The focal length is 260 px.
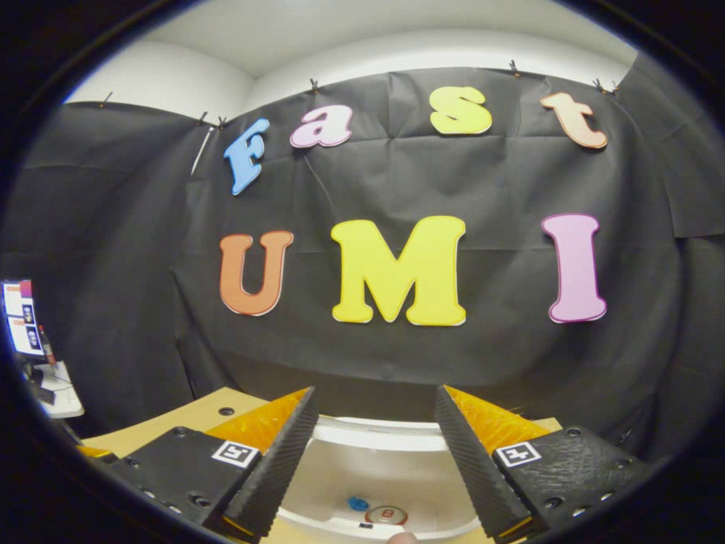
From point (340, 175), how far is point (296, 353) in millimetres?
619

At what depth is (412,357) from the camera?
0.614 metres

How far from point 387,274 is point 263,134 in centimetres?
83.4

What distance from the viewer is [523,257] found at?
1.710 ft

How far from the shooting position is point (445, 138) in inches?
24.28

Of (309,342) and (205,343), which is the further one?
(205,343)

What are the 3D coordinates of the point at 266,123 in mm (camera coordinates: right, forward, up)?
(-414, 843, 706)

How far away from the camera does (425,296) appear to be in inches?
24.09

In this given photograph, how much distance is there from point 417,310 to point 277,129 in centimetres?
91.7

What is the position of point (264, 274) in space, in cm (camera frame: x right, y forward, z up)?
(-31.3, 77.5, -0.5)

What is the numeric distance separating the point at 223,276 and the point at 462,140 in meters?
0.929

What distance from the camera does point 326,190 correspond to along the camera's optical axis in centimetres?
72.5

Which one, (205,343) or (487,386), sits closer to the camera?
(487,386)

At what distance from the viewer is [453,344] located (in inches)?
22.62

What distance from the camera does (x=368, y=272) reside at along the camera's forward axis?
67.0 cm

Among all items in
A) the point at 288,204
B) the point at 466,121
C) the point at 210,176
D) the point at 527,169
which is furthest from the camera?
the point at 210,176

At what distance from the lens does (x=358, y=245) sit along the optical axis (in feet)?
2.235
